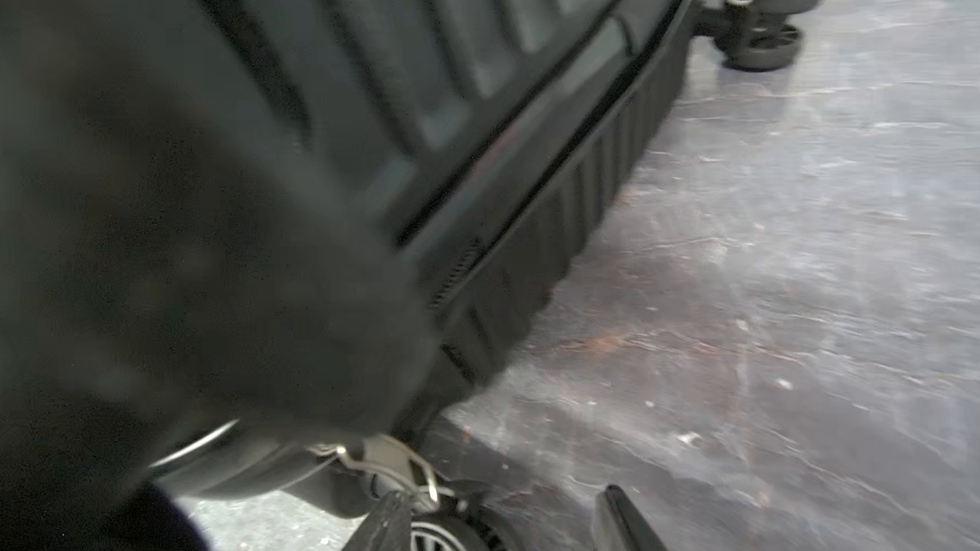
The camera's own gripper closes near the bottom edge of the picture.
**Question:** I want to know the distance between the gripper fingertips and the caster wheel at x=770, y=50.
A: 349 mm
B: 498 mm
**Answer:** A

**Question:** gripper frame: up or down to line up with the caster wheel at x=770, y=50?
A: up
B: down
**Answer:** A

